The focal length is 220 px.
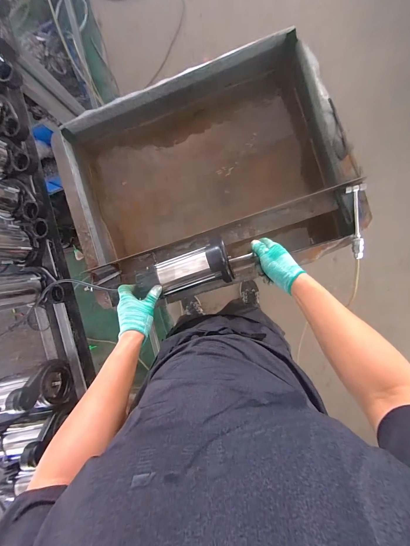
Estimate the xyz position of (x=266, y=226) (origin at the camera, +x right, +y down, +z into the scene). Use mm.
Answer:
(161, -123, 589)

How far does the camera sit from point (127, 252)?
82.5 cm

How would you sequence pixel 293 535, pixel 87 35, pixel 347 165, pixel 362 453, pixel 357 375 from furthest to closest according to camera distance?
1. pixel 87 35
2. pixel 347 165
3. pixel 357 375
4. pixel 362 453
5. pixel 293 535

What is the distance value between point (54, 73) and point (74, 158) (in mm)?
1037

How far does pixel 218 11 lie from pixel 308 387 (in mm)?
1910

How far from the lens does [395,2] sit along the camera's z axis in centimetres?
111.9

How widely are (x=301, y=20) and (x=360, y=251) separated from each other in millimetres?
1490

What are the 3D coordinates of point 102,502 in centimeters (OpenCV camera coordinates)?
(-8.3, 18.5, 18.1)

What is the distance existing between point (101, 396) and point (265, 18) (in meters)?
1.937

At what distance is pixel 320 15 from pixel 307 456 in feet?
6.257

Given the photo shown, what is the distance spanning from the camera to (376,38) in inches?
45.68

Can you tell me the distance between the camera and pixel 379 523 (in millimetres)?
153

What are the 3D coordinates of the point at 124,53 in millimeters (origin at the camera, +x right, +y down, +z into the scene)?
(-490, -1341, 1366)

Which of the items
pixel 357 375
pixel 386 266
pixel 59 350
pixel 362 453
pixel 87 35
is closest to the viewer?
pixel 362 453

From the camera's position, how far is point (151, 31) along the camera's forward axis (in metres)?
1.312

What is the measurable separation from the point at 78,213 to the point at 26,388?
47.3 centimetres

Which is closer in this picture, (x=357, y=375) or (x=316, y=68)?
(x=357, y=375)

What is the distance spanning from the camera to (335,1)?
116.5 centimetres

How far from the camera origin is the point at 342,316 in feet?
1.245

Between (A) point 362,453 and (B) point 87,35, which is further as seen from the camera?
(B) point 87,35

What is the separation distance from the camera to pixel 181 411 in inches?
10.81

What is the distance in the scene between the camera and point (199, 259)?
52.4cm

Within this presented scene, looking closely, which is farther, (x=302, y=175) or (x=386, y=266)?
(x=386, y=266)
